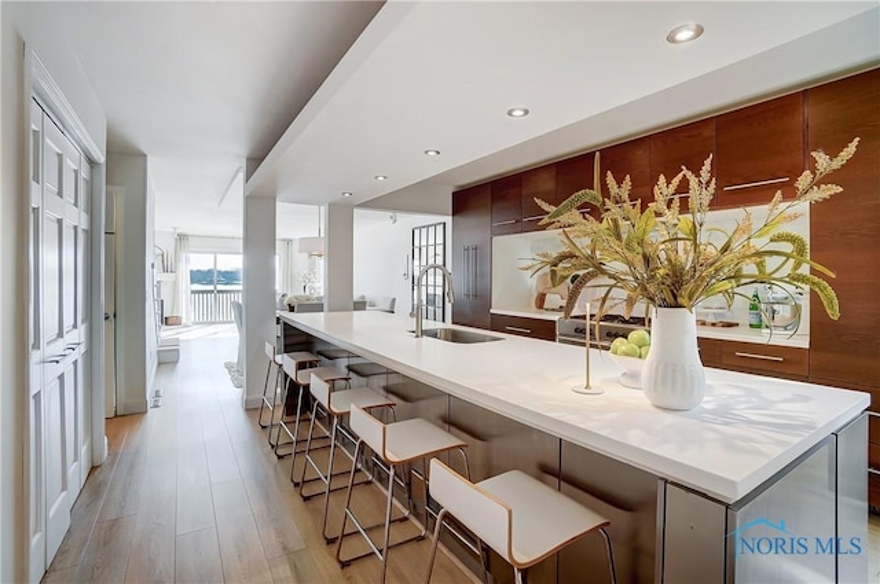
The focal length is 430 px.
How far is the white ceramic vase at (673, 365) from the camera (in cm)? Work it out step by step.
Edges: (673, 308), (672, 410)
Actual span ≈ 28.9 cm
Apparent span = sqrt((673 - 672)^2 + (410 - 308)^2) = 102 px
Depth = focal length * actual span / apparent span = 430 * 28.9 / 102 = 121.8 cm
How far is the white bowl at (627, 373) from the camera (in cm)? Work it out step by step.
Edges: (627, 356), (627, 387)
Actual span ≈ 10.7 cm
Apparent span = 387 - 356 = 31 px
Depth = focal length * actual span / apparent span = 430 * 10.7 / 31 = 148.4 cm
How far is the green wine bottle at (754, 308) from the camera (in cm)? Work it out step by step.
Edges: (755, 288), (755, 328)
Actual span ≈ 28.0 cm
Apparent span = 328 - 288 = 40 px
Depth = focal length * actual span / apparent span = 430 * 28.0 / 40 = 301.0 cm
